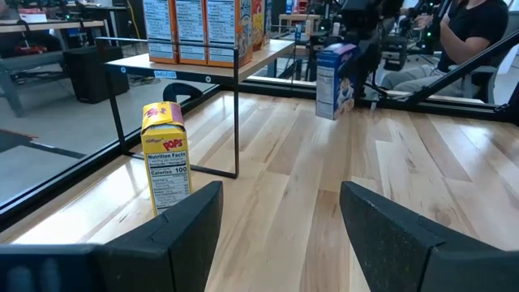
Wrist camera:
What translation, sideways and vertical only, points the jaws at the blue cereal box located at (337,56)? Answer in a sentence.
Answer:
The move is 11.4cm to the right and 5.1cm up.
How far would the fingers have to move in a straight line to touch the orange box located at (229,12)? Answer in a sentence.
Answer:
The gap is 28.3cm.
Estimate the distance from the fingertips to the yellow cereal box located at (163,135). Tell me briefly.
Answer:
About 16.6cm from the yellow cereal box located at (163,135).
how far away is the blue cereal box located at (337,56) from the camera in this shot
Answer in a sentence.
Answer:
I'd say 42.9cm.
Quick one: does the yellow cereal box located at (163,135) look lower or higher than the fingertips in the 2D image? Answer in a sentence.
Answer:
The yellow cereal box located at (163,135) is higher in the 2D image.
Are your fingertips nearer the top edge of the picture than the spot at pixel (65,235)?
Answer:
Yes.
